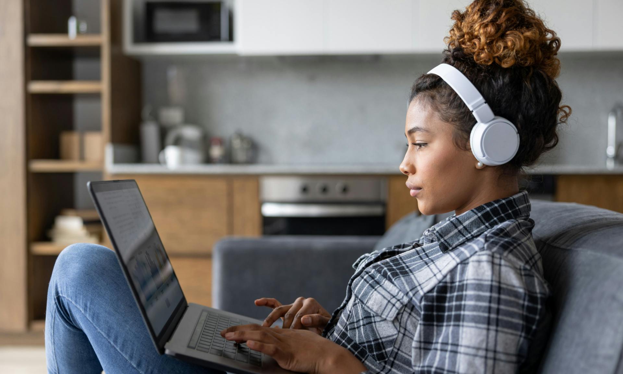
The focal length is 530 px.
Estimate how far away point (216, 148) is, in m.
3.19
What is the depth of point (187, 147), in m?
3.20
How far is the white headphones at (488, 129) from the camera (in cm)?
80.6
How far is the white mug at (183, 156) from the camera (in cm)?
299.2
